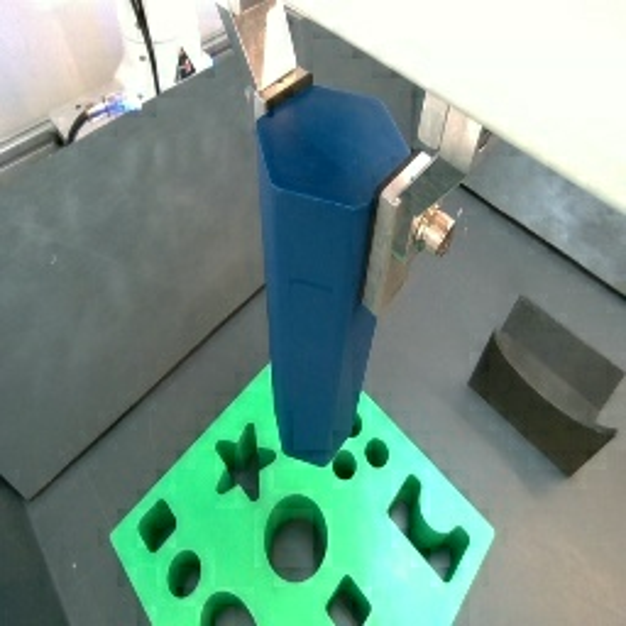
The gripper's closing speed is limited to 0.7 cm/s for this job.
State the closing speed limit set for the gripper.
0.7 cm/s
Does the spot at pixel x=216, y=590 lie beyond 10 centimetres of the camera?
yes
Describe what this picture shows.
A gripper holds a dark blue prism above a green board with variously shaped holes, with a dark block with a curved cutout lying to the right on a grey surface.
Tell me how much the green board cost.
I can't tell its price from the photo.
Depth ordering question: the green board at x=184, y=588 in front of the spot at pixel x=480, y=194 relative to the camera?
yes
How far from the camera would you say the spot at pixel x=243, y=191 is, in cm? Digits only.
48.4
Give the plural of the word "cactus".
Cacti or cactuses
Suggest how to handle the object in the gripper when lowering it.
Keep it upright and lower it slowly.
